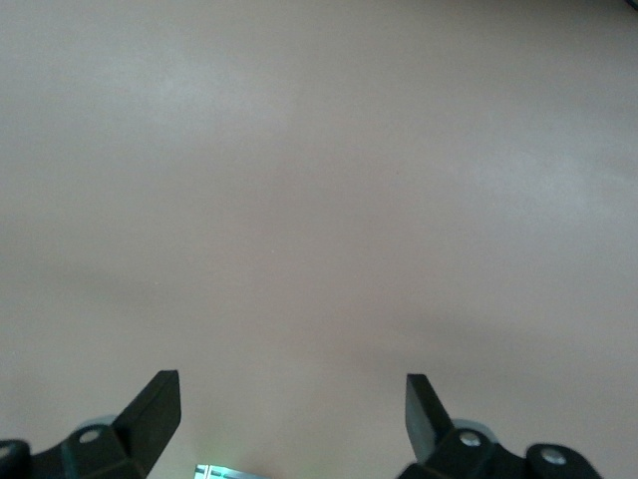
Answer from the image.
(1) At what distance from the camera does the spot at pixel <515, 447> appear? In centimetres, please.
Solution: Its depth is about 64.0 centimetres.
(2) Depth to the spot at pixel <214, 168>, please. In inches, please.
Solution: Maybe 23.3 inches.
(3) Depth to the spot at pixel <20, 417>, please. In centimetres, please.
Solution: 65.5 centimetres from the camera.
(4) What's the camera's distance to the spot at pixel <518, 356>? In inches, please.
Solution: The camera is 24.5 inches from the spot at pixel <518, 356>.
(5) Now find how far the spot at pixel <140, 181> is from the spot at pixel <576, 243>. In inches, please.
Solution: About 27.0 inches apart.
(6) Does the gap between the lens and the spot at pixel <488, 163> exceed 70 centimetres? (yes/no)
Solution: No.
